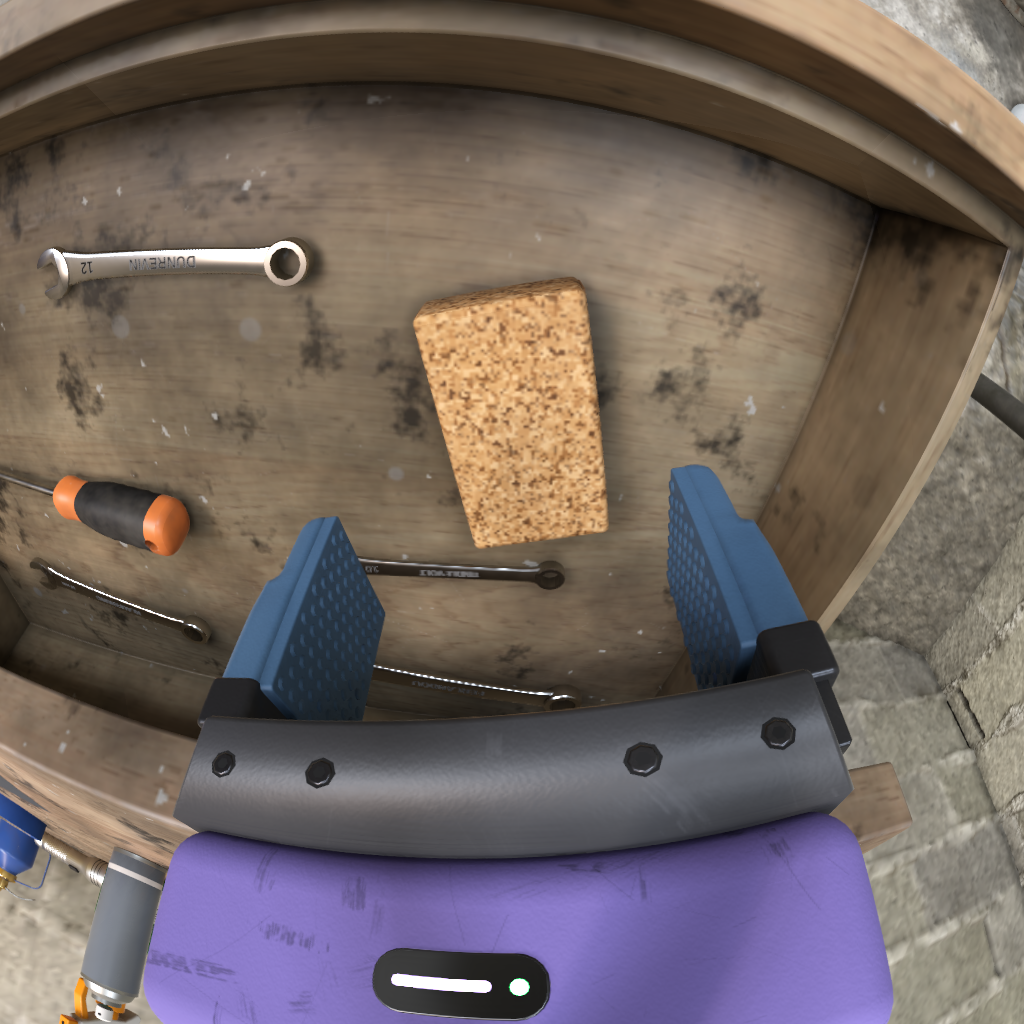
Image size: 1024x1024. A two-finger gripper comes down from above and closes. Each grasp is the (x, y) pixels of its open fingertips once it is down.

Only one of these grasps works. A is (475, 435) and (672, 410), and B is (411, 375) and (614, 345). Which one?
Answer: B

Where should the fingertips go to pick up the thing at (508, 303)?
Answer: [[426, 426], [618, 397]]

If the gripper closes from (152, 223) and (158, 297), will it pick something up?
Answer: Yes

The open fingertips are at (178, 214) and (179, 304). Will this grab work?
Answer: Yes

